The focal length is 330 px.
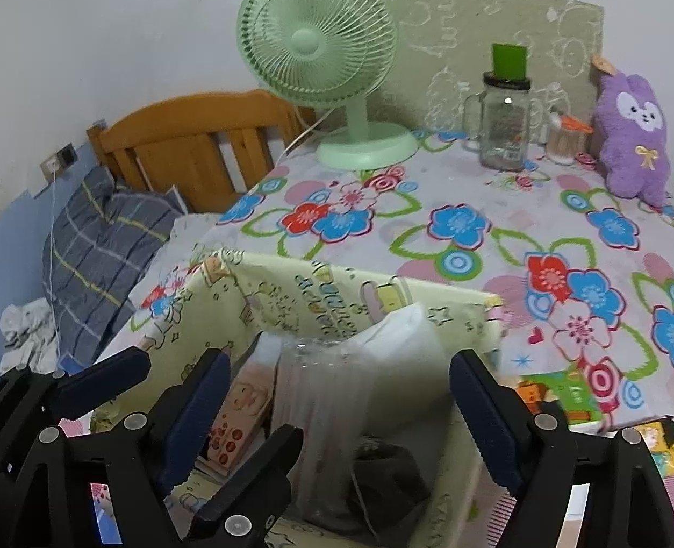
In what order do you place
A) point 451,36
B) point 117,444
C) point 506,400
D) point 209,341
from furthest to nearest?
point 451,36 → point 209,341 → point 506,400 → point 117,444

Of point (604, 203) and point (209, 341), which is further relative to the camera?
point (604, 203)

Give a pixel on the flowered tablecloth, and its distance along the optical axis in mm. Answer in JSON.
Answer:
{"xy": [529, 231], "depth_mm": 336}

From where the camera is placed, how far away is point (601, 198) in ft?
1.175

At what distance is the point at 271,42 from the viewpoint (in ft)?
1.120

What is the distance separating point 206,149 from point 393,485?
2.880 ft

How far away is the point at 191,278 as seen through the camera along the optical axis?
0.712 ft

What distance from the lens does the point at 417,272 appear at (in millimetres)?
323

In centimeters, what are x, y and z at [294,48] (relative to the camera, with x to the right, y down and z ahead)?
(-5.3, -27.6, 33.7)

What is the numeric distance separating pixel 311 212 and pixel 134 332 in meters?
0.269

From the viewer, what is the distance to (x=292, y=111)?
619mm

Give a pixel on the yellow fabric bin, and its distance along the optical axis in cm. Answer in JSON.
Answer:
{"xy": [342, 295], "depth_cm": 20.5}

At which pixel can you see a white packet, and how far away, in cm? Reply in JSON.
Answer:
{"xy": [407, 343], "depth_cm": 17.2}

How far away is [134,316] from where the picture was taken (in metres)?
0.344

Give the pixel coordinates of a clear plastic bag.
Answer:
(320,397)

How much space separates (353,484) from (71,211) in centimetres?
125.4

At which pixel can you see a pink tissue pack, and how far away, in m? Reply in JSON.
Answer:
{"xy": [239, 407], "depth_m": 0.228}

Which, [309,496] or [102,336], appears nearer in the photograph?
[309,496]

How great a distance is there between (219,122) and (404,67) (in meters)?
0.456

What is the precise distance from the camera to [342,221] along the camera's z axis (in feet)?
1.329

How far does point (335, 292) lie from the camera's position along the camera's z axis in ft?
0.675

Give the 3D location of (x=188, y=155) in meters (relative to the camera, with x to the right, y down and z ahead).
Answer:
(-0.424, -0.336, 0.834)
